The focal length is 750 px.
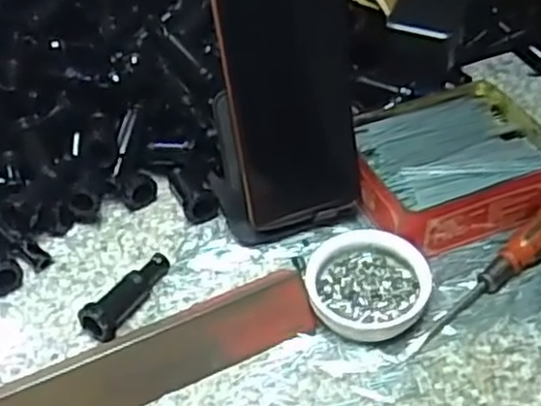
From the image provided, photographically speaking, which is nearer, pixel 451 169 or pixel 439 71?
pixel 451 169

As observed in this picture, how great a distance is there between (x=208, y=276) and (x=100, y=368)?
10.1cm

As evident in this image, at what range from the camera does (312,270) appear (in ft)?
1.491

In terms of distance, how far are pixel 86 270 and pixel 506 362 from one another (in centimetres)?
27.1

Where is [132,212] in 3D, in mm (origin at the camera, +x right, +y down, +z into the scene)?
(-99, 7, 534)

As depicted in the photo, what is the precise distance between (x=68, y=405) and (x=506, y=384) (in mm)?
246

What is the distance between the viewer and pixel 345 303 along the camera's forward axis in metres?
0.453

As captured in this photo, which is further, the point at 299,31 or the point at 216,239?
the point at 299,31

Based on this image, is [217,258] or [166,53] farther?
[166,53]

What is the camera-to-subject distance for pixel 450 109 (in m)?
0.539

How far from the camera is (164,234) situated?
51.6 centimetres

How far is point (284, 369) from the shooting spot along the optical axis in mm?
434

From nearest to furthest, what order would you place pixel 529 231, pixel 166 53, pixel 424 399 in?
pixel 424 399 → pixel 529 231 → pixel 166 53

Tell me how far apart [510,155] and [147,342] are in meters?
0.274

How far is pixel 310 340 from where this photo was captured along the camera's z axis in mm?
446

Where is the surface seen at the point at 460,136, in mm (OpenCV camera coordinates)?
(134, -47, 527)

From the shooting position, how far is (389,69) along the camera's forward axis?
605 mm

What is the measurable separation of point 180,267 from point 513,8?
43.3cm

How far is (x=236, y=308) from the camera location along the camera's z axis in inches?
17.09

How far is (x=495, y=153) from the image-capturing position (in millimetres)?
514

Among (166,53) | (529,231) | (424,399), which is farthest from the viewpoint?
(166,53)

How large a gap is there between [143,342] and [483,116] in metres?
0.295

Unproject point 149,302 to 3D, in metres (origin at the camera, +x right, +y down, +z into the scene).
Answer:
(-0.077, 0.063, 0.473)
